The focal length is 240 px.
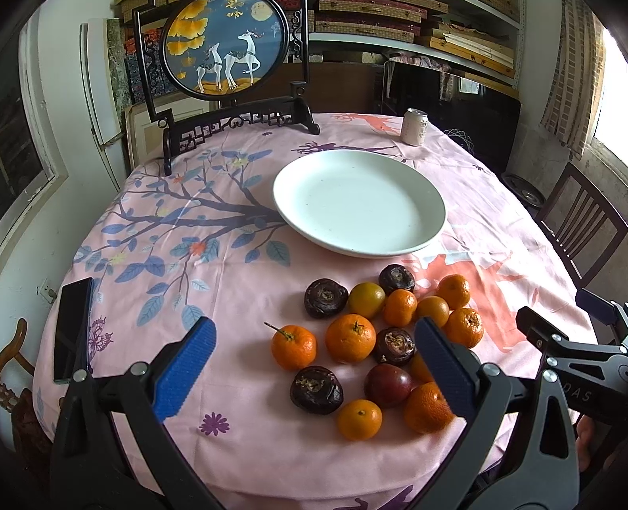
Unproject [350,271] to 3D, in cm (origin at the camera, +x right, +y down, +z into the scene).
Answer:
(4.1, 1.9, 27.7)

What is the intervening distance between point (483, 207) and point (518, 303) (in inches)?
8.12

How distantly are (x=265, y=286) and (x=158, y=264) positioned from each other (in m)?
0.158

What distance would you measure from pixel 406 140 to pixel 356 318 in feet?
1.687

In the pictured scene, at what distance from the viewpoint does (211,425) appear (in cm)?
15.8

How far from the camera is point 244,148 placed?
0.492 m

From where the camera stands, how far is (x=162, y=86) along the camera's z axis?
3.227 feet

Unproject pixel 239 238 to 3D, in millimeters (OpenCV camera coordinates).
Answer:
(-98, -21, 309)

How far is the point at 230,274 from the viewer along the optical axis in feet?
0.888

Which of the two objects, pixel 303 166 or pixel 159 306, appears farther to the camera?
pixel 303 166

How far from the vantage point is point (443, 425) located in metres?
0.136

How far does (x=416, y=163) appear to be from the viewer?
1.459 ft

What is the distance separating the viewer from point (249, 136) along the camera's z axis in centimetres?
54.5

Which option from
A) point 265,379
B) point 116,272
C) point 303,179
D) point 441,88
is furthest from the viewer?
point 441,88

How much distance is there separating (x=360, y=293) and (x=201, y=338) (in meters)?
0.159

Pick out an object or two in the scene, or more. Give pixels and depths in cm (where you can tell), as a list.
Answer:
- drink can (414, 127): 49.7 cm
- wide white plate (360, 203): 35.4 cm
- black phone (72, 330)
- dark stand (225, 48): 36.5 cm

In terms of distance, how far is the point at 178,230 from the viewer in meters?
0.323

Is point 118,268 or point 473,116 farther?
point 473,116
